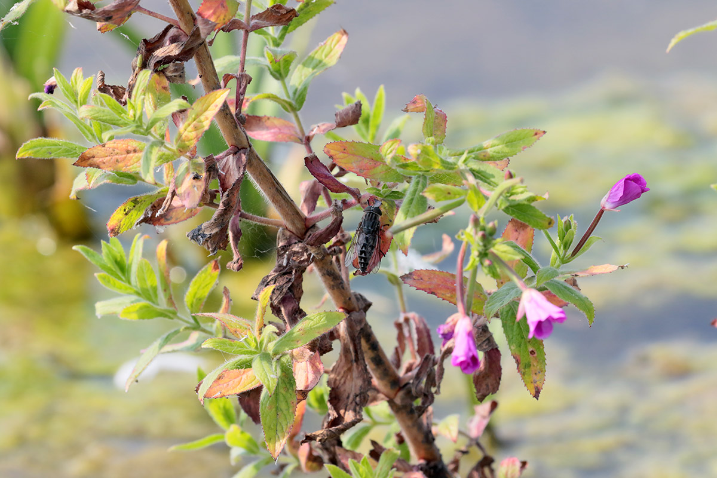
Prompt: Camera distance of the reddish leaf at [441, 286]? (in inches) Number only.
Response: 11.6

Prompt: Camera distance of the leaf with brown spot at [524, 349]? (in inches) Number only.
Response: 11.2

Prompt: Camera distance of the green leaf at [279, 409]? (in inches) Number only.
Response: 11.2

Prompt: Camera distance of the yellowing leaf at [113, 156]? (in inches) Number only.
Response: 10.8

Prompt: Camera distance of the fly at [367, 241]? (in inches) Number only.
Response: 11.2

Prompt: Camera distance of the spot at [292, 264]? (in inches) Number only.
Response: 11.5

